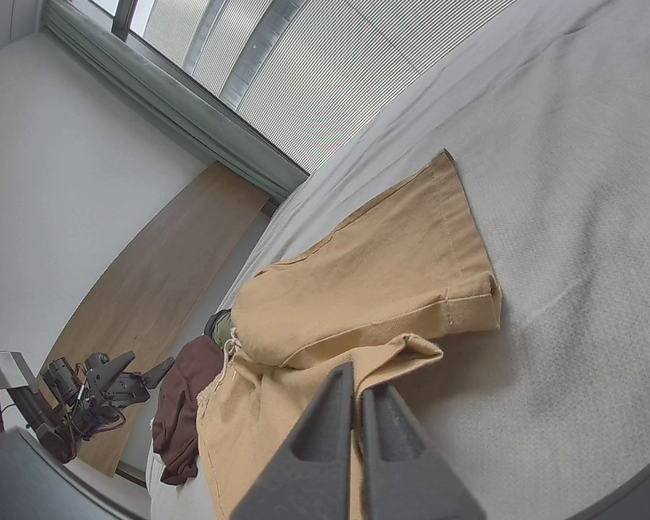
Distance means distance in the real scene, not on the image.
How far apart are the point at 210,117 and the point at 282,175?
1.612 ft

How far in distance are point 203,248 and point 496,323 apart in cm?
119.2

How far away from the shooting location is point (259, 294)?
0.366 meters

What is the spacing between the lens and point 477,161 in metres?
0.193

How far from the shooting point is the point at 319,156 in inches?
48.47

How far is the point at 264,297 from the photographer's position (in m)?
0.346

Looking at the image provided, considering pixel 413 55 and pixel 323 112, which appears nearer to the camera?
pixel 413 55

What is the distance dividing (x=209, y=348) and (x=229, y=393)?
0.243 metres

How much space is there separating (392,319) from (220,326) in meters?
0.501

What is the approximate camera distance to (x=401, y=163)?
0.342m

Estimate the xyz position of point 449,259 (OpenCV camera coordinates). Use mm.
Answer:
(87, 0, 157)

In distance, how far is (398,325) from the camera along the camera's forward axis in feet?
0.408

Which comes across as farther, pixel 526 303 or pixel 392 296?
pixel 392 296

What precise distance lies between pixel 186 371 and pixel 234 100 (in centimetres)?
126.0

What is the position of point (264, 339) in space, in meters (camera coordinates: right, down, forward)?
(-0.056, 0.073, 0.220)

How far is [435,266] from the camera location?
0.541ft

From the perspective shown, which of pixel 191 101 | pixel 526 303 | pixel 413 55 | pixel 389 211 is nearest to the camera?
pixel 526 303

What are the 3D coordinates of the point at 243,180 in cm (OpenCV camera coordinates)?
(-48.2, -45.2, 136.0)

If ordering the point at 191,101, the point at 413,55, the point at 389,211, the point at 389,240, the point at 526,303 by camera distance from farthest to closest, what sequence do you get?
the point at 191,101 > the point at 413,55 > the point at 389,211 > the point at 389,240 > the point at 526,303

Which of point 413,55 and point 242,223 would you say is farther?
point 242,223

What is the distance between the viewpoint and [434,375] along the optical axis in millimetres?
124

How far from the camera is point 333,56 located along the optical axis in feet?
2.743

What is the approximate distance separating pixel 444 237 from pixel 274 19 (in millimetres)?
1222
